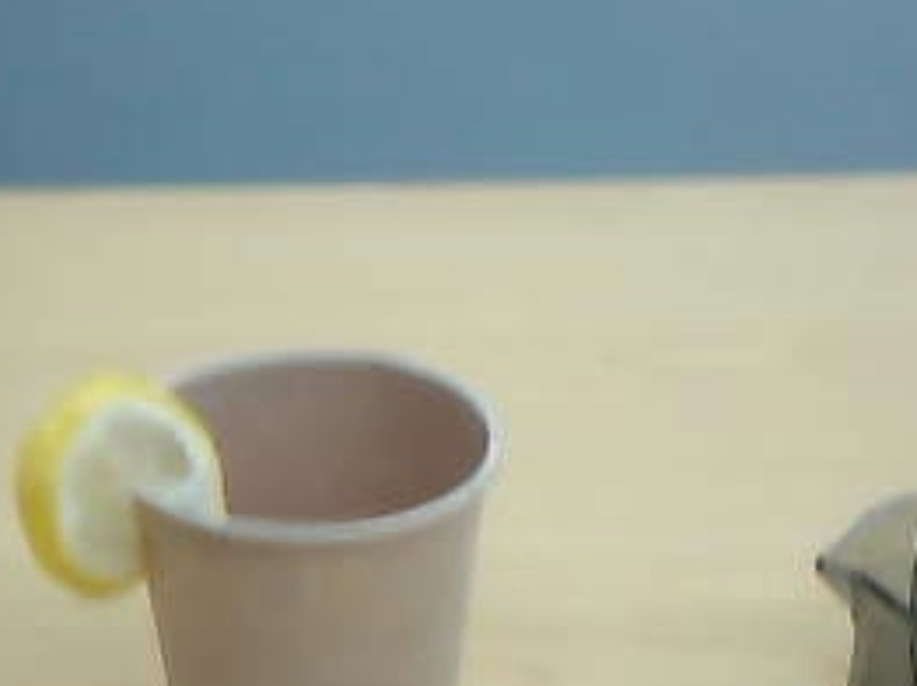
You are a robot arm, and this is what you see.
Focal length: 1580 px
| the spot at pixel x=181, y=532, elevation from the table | 8.9 centimeters. |
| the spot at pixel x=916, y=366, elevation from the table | 0.0 centimeters. |
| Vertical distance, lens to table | 23.1 centimeters. |
